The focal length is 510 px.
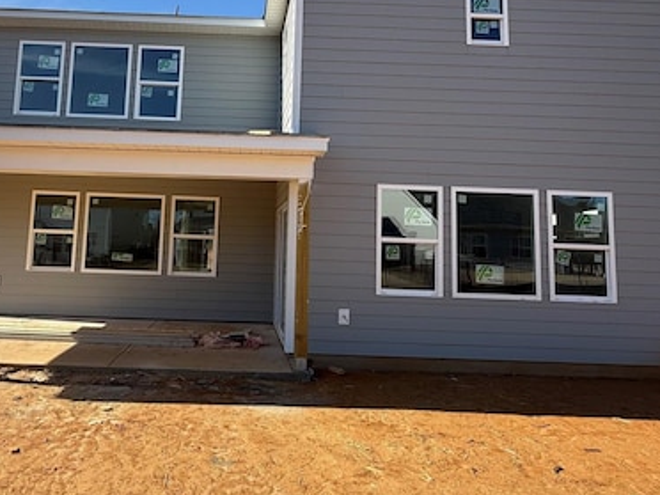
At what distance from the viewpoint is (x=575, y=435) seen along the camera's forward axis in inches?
211

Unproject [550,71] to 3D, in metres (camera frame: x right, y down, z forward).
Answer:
(3.01, -2.49, 7.53)

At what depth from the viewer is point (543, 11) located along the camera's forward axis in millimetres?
7531

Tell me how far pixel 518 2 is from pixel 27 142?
22.9 ft

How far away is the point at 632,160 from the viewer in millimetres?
7696

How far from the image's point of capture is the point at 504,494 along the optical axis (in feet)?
13.1

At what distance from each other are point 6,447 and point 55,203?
6.02m

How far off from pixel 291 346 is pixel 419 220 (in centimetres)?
242

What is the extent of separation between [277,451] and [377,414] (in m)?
1.45

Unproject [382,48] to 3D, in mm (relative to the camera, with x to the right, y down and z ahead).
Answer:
(695, -2804, 7129)

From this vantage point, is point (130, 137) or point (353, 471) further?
point (130, 137)

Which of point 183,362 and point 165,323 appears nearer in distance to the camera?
point 183,362

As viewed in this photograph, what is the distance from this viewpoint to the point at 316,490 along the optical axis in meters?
3.76

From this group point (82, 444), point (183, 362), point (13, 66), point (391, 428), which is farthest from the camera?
point (13, 66)

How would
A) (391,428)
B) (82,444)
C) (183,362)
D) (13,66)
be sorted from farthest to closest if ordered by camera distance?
(13,66) > (183,362) > (391,428) > (82,444)

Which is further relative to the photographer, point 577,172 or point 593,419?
point 577,172

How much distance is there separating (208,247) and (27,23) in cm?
543

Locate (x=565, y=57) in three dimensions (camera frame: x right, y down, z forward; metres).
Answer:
(3.22, -2.70, 7.56)

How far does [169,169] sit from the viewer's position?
6204 mm

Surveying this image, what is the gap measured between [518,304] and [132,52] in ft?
25.4

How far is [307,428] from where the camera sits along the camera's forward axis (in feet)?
16.2

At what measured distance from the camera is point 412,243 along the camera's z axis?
23.5 feet

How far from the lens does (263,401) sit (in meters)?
5.57
